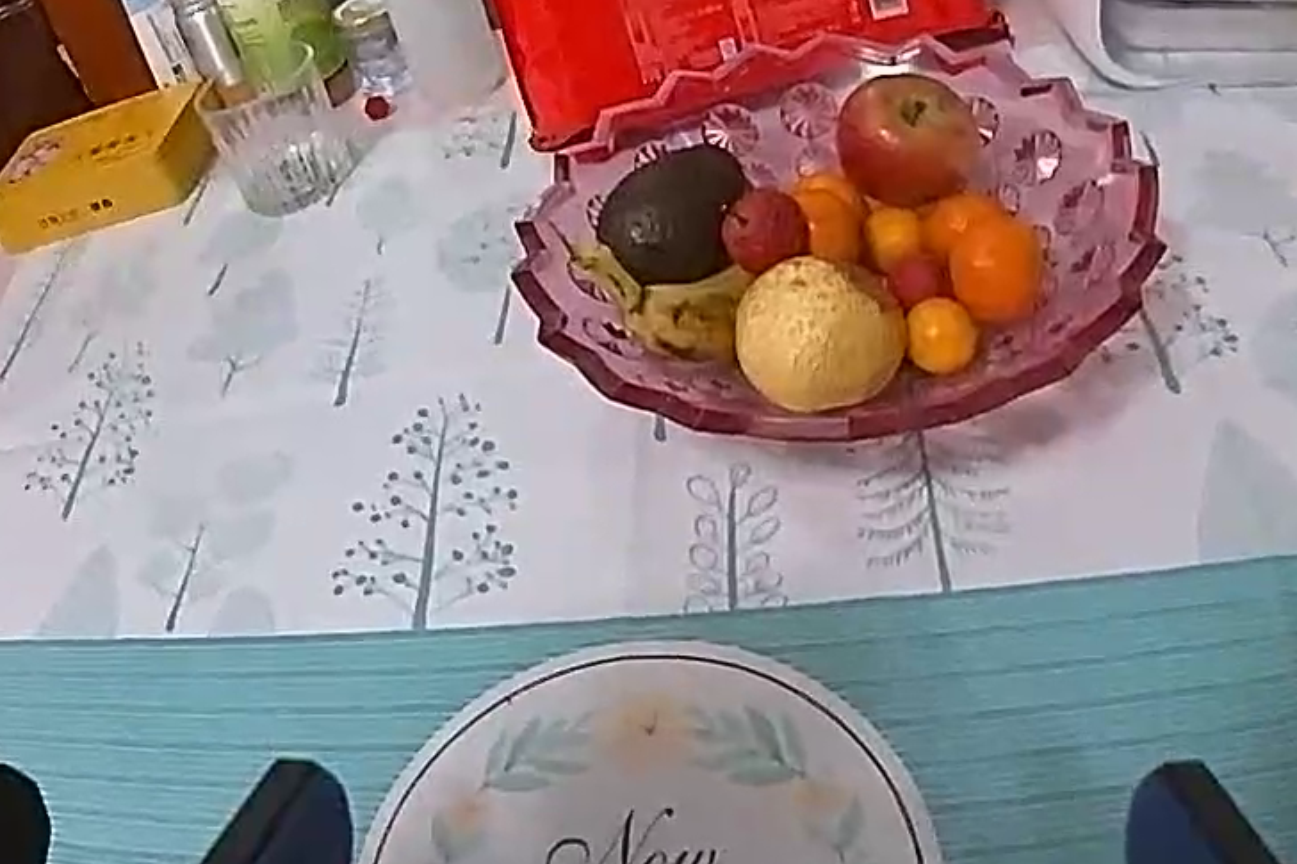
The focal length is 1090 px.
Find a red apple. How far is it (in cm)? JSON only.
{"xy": [909, 138], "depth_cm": 46.1}
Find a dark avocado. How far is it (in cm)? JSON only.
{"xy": [674, 211], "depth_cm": 44.8}
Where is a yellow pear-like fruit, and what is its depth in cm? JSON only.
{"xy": [815, 332], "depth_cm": 40.4}
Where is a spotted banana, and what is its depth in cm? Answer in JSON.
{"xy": [674, 310], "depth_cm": 42.9}
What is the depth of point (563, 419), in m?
0.480
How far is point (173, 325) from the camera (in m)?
0.578
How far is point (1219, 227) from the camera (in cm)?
50.5
